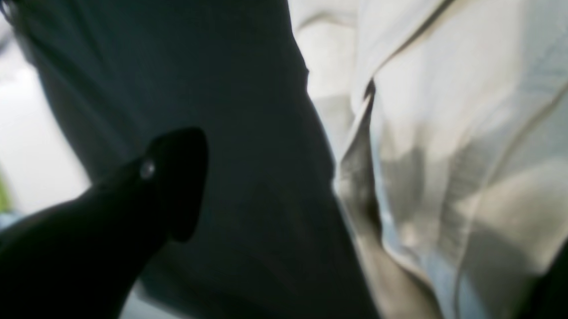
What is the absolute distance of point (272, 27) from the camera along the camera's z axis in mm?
186

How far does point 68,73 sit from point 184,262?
269mm

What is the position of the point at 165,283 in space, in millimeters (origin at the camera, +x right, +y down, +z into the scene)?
(-186, 195, 441)

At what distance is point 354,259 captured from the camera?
0.829ft

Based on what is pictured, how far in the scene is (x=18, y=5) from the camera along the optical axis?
299 millimetres

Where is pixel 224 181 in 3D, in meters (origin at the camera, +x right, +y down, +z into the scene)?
(-0.059, 0.022, 0.281)

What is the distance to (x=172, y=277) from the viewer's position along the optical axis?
16.60 inches

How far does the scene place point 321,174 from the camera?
0.224 metres

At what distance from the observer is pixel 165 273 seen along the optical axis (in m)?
0.426

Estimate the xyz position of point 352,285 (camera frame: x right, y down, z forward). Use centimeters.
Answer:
(6.9, 12.7, 27.0)

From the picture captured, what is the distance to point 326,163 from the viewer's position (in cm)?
21.7

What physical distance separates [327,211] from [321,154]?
56mm

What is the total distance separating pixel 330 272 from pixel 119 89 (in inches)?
11.36

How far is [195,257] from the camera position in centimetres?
37.0

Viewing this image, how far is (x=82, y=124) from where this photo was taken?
339 millimetres
